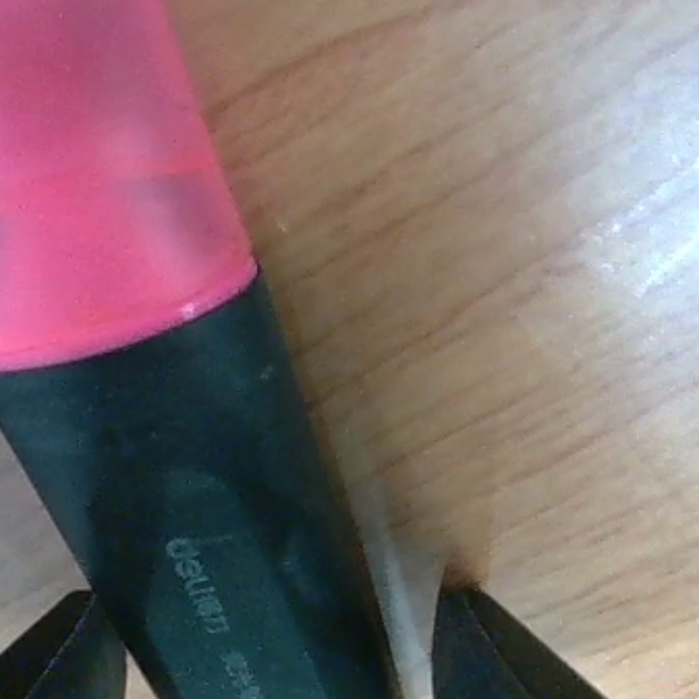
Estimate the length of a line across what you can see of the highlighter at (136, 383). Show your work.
True size ~ 2.6 cm
Edges: (4, 433), (278, 331)
Apparent size = sqrt((278 - 4)**2 + (433 - 331)**2) = 292 px
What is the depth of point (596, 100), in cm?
6.9
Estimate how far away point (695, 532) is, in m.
0.09
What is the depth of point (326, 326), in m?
0.08
